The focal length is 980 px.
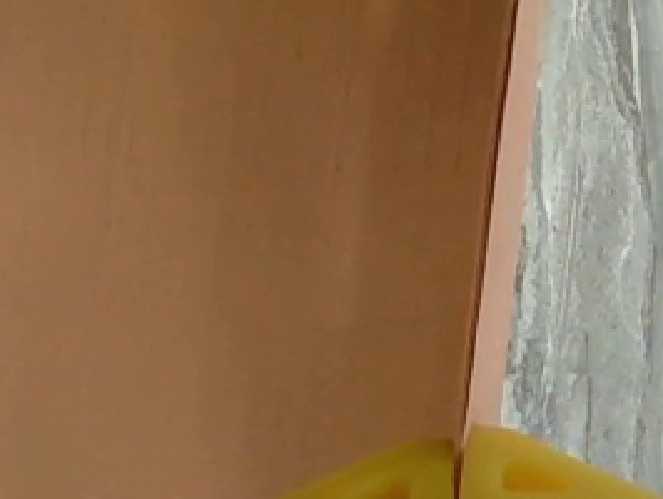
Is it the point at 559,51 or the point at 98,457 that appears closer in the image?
the point at 98,457

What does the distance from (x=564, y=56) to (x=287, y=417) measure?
0.748 ft

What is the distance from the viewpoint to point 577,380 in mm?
355

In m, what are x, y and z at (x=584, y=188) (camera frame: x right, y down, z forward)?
(0.091, -0.022, 0.344)

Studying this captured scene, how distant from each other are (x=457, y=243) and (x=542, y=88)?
0.212 meters

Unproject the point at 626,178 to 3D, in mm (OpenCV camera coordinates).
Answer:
(114, -27, 368)

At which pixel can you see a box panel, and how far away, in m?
(188, 265), 0.133 m

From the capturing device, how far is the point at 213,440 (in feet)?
0.437

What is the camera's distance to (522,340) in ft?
1.057

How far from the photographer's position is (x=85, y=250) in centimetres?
13.9

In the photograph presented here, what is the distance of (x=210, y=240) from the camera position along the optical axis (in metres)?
0.131

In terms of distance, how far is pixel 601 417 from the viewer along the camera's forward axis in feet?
1.231

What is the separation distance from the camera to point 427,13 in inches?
4.45

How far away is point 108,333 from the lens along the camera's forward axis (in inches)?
5.45

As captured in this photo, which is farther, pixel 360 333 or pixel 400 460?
pixel 360 333

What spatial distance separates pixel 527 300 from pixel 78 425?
0.675ft

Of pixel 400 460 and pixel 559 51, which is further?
pixel 559 51

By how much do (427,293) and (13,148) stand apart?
2.54 inches
